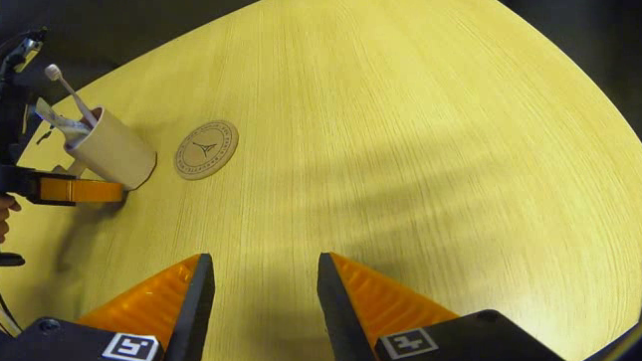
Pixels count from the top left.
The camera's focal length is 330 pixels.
Q: Find the depth of the point at (507, 226). (in centimetres)
A: Depth: 20.2 centimeters.
Q: distance from camera to the point at (217, 5)? (in centimetres)
A: Roughly 52.7 centimeters.
Q: What is the depth value of the point at (345, 325)? (in centimetres)
A: Maybe 10.1 centimeters.
Q: I want the depth gap: how far behind the point at (474, 306) is the point at (168, 245)? (in centimetres)
A: The gap is 10.7 centimeters.
Q: What depth does the camera see the point at (264, 177) at? (in centimetres)
A: Roughly 30.1 centimeters from the viewpoint.
Q: At what distance from the camera does the point at (415, 89) appear? (in centimetres)
A: Roughly 30.1 centimeters from the viewpoint.
